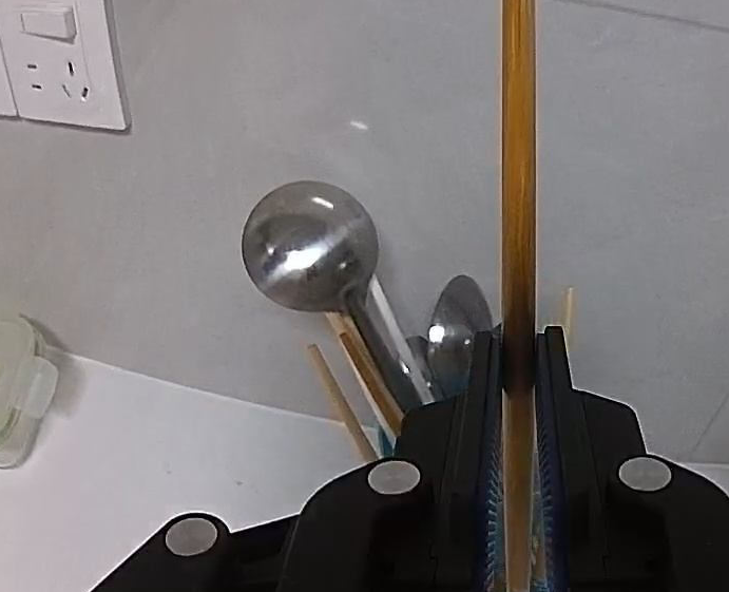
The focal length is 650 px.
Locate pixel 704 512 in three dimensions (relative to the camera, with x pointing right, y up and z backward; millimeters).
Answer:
(37, -26, -64)

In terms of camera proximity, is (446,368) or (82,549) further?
(82,549)

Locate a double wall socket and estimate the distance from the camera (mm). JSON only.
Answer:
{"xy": [19, 52], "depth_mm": 316}

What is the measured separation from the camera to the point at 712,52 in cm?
23.3

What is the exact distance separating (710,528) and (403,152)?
0.876 ft

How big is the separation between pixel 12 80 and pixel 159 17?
12.1 centimetres

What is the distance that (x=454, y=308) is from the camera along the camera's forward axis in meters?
0.348

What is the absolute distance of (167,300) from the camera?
1.444ft

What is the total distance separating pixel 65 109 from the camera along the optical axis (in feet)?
1.104

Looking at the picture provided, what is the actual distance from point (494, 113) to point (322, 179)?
0.098m

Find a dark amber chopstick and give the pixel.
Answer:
[517, 99]

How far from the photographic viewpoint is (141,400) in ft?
1.665

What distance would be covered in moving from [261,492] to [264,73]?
293 mm

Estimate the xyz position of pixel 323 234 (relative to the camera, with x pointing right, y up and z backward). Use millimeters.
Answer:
(-19, 27, -294)

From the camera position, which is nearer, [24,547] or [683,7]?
[683,7]

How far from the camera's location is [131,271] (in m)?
0.429

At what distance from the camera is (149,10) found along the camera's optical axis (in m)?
0.288

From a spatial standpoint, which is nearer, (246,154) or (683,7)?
(683,7)

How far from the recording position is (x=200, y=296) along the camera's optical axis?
1.403ft
